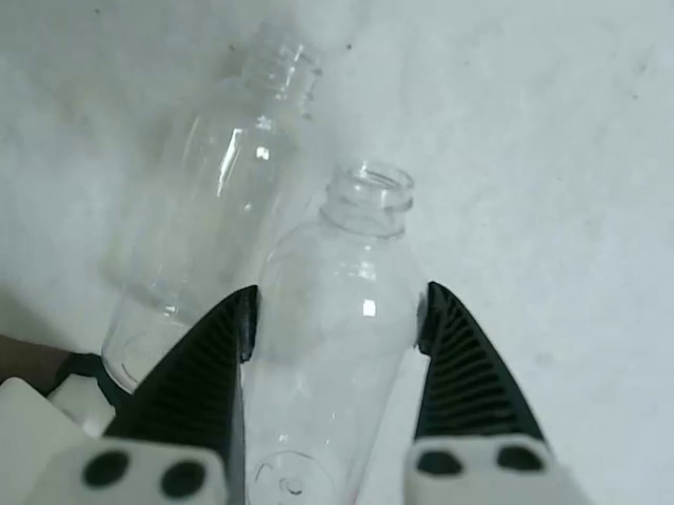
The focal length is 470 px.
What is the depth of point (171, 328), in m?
0.19
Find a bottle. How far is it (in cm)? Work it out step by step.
Location: (221, 178)
Edges: (151, 187), (259, 233)
Apparent span = √((259 − 151)² + (233 − 187)²) = 117 px
Real span ≈ 4.0 cm
Depth = focal length × real span ÷ apparent span = 470 × 4.0 ÷ 117 = 16.1 cm
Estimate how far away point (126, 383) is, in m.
0.20
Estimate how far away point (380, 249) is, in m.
0.17
